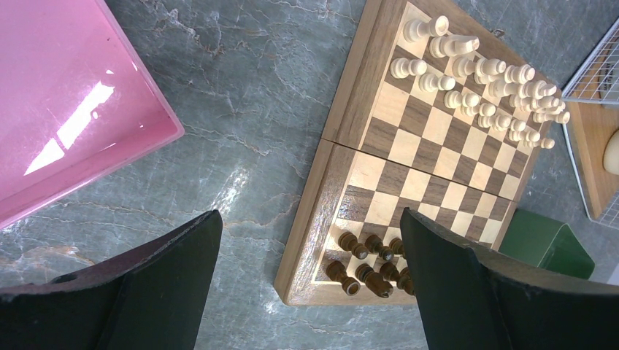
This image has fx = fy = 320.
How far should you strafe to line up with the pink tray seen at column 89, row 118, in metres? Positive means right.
-0.133
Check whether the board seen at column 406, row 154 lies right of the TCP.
yes
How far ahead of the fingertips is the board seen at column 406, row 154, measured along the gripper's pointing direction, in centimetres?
11.3
